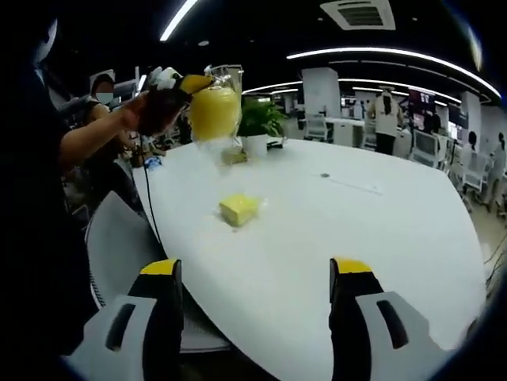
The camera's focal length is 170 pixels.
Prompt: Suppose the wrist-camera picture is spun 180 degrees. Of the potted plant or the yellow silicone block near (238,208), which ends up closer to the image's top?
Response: the yellow silicone block

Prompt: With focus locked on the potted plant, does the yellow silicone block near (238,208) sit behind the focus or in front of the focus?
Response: in front of the focus

